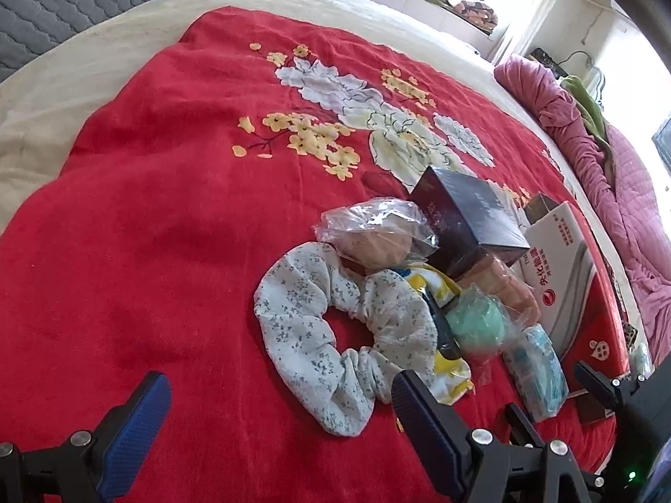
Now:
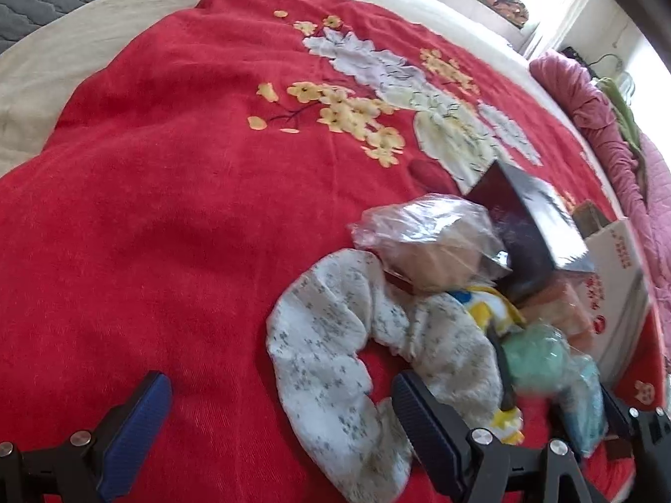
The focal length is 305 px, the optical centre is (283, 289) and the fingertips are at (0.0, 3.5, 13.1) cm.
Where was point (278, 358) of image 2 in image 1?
[263, 317]
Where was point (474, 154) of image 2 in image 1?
[424, 163]
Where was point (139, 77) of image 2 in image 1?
[141, 112]
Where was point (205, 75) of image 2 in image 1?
[196, 111]
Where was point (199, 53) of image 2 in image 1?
[189, 90]
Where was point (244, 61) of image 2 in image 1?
[227, 97]
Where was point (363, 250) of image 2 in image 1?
[322, 242]
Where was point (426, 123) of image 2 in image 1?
[380, 140]
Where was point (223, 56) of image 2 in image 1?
[209, 93]
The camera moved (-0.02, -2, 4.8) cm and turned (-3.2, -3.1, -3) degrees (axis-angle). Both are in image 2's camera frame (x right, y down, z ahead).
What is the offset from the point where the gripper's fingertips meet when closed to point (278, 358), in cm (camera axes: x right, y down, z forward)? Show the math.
Match in image 1: (263, 317)
Lens distortion: small
Without the rotation = (263, 317) rotated by (3.2, 3.1, 3) degrees = (279, 299)
Disparity in y = 299 − 358 = -59 px
Pixels from centre = 299 − 289 = 10 px
Depth = (focal length × move down − pixels from centre × move ahead) ÷ disparity = (305 × (-2) − 10 × 4.8) ÷ (-59) = (-610 − 48) ÷ (-59) = -658 ÷ (-59) = 11.2 cm
Right of the camera = (x − centre x) × depth ÷ focal length = (278 − 283) × 11.2 ÷ 305 = -0.2 cm
Down from the camera = (y − centre y) × depth ÷ focal length = (358 − 289) × 11.2 ÷ 305 = 2.5 cm
From the fingertips = (right, down, depth) − fingertips = (-0.2, 2.5, 11.2) − (0.0, 3.5, 13.1) = (-0.2, -1.0, -1.9) cm
Would the fingertips close on that exact spot? maybe
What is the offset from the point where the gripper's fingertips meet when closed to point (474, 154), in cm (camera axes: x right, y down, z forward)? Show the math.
Match in image 1: (424, 163)
Lens distortion: too large to triangulate
Depth by eye ≈ 21.3 cm
Right of the camera ≈ 17.0 cm
Down from the camera ≈ -12.1 cm
From the fingertips = (right, down, depth) − fingertips = (17.0, -12.1, 21.3) − (0.0, 3.5, 13.1) = (17.0, -15.6, 8.2) cm
Would the fingertips close on that exact spot? no
